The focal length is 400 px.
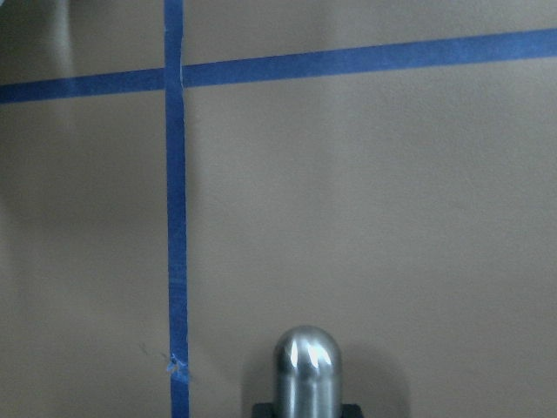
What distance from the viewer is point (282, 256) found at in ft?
0.569

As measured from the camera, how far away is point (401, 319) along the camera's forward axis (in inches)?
6.30

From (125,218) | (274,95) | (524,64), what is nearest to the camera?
(524,64)

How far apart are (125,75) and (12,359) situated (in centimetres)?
16.5

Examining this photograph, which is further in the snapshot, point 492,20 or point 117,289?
point 117,289

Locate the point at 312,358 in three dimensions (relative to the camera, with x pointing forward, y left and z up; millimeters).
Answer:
(158, -13, -58)

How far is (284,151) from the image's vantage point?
0.561 ft

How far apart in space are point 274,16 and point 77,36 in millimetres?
101

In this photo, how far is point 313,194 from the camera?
0.553ft

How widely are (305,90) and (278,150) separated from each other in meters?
0.027

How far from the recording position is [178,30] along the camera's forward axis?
18.2 centimetres

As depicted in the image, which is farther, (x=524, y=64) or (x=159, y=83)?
(x=159, y=83)

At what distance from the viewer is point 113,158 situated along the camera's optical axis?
0.641 feet

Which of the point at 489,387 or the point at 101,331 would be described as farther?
the point at 101,331

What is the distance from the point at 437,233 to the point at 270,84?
9.1 centimetres

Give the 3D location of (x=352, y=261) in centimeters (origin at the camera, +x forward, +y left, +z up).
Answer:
(16.5, -3.0, -2.1)

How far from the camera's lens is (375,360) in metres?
0.163

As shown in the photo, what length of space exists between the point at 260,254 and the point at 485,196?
9.2cm

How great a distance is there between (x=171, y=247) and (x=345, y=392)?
0.324 ft

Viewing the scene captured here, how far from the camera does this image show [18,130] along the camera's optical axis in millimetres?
211

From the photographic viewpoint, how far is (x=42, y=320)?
21.3 centimetres

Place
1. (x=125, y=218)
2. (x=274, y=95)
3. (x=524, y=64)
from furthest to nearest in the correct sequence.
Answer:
(x=125, y=218), (x=274, y=95), (x=524, y=64)

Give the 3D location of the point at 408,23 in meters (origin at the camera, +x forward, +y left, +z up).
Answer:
(0.155, -0.050, 0.072)
